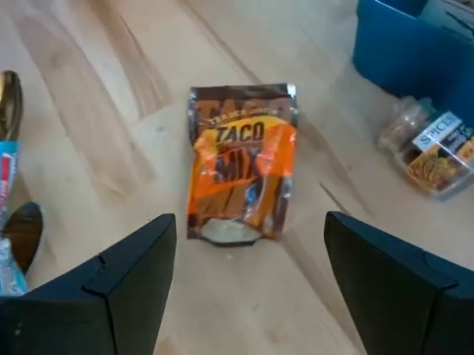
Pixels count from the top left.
* **the packet forward separation from the jaw tips along the approach axis:** 3.7 inches.
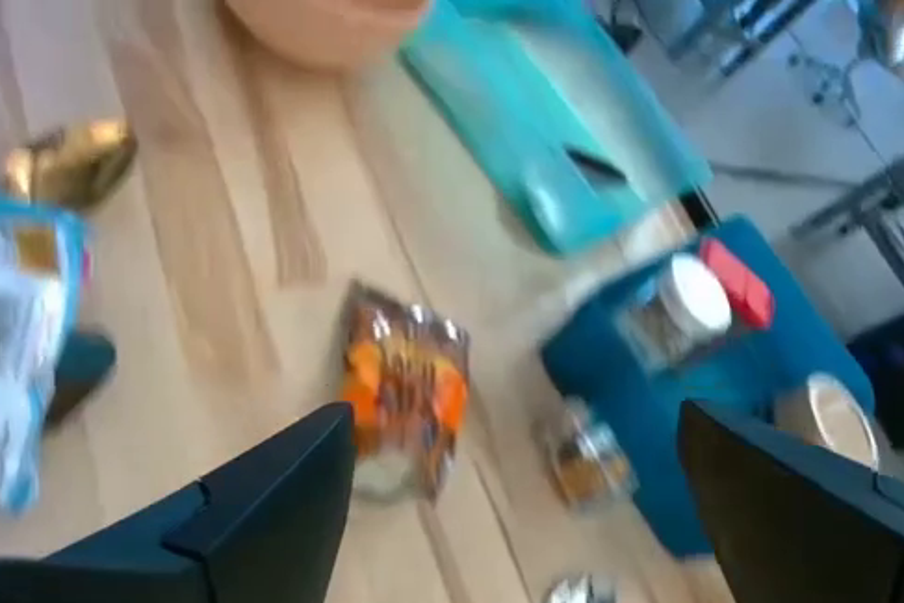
* **the orange-and-red snack packet forward separation from the jaw tips along the approach axis:** 7.0 inches.
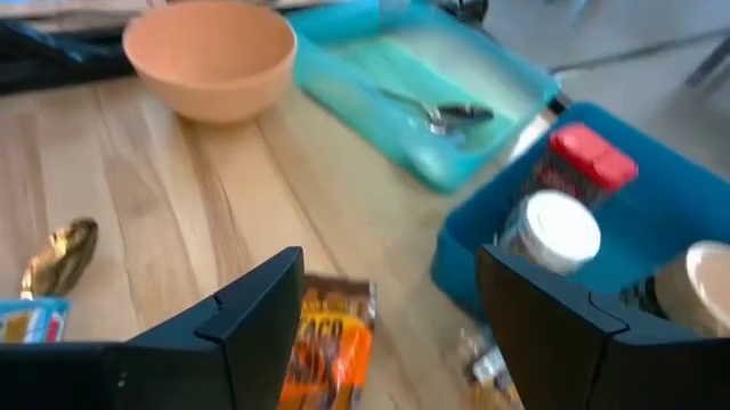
* **the packet at (325, 335) forward separation from the jaw tips along the approach axis:** 4.2 inches.
